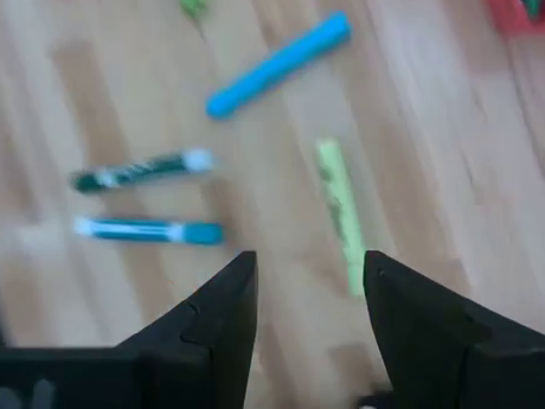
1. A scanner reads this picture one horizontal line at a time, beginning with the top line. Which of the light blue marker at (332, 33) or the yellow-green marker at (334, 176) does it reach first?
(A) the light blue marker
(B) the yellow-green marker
(A)
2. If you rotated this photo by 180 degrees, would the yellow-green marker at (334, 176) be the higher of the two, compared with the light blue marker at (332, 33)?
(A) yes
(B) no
(A)
